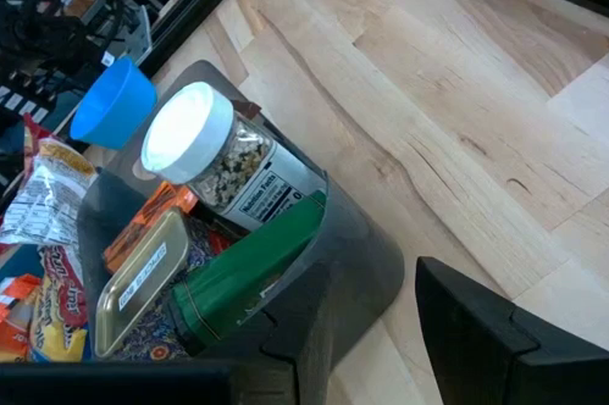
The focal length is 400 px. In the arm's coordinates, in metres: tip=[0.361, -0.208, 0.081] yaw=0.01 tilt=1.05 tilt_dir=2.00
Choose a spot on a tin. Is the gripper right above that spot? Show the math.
Tin: at (139, 282)
Where the gripper would land: (483, 344)
Offset right in the image ≈ -0.126 m
Offset up in the image ≈ 0.026 m
Image right, in the arm's axes = (cos(yaw), sin(yaw)) = (cos(0.01), sin(0.01)) = (1.000, 0.010)
Image up, in the arm's axes = (-sin(yaw), cos(yaw)) = (-0.010, 1.000)
Move = offset right · image right + offset up · image up = -0.126 · (1.000, 0.010) + 0.026 · (-0.010, 1.000) = (-0.126, 0.025) m
New position = tip + move = (0.361, -0.208) + (-0.126, 0.025) = (0.235, -0.183) m
Distance to move = √((-0.126)² + 0.025²) = 0.128 m
Lined up (within 0.02 m)? 0.128 ≥ 0.02, so no
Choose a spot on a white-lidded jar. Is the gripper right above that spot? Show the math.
White-lidded jar: at (205, 140)
Where the gripper would land: (483, 344)
Offset right in the image ≈ -0.065 m
Offset up in the image ≈ 0.067 m
Image right, in the arm's axes = (cos(yaw), sin(yaw)) = (cos(0.01), sin(0.01)) = (1.000, 0.010)
Image up, in the arm's axes = (-sin(yaw), cos(yaw)) = (-0.010, 1.000)
Move = offset right · image right + offset up · image up = -0.065 · (1.000, 0.010) + 0.067 · (-0.010, 1.000) = (-0.066, 0.066) m
New position = tip + move = (0.361, -0.208) + (-0.066, 0.066) = (0.295, -0.142) m
Distance to move = √((-0.066)² + 0.066²) = 0.093 m
Lined up (within 0.02 m)? 0.093 ≥ 0.02, so no
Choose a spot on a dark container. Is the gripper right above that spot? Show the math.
Dark container: at (347, 259)
Where the gripper would land: (483, 344)
Offset right in the image ≈ -0.032 m
Offset up in the image ≈ 0.026 m
Image right, in the arm's axes = (cos(yaw), sin(yaw)) = (cos(0.01), sin(0.01)) = (1.000, 0.010)
Image up, in the arm's axes = (-sin(yaw), cos(yaw)) = (-0.010, 1.000)
Move = offset right · image right + offset up · image up = -0.032 · (1.000, 0.010) + 0.026 · (-0.010, 1.000) = (-0.032, 0.026) m
New position = tip + move = (0.361, -0.208) + (-0.032, 0.026) = (0.329, -0.182) m
Distance to move = √((-0.032)² + 0.026²) = 0.041 m
Lined up (within 0.02 m)? 0.041 ≥ 0.02, so no
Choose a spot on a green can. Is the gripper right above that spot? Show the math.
Green can: at (249, 282)
Where the gripper would land: (483, 344)
Offset right in the image ≈ -0.062 m
Offset up in the image ≈ 0.016 m
Image right, in the arm's axes = (cos(yaw), sin(yaw)) = (cos(0.01), sin(0.01)) = (1.000, 0.010)
Image up, in the arm's axes = (-sin(yaw), cos(yaw)) = (-0.010, 1.000)
Move = offset right · image right + offset up · image up = -0.062 · (1.000, 0.010) + 0.016 · (-0.010, 1.000) = (-0.062, 0.015) m
New position = tip + move = (0.361, -0.208) + (-0.062, 0.015) = (0.299, -0.193) m
Distance to move = √((-0.062)² + 0.015²) = 0.064 m
Lined up (within 0.02 m)? 0.064 ≥ 0.02, so no
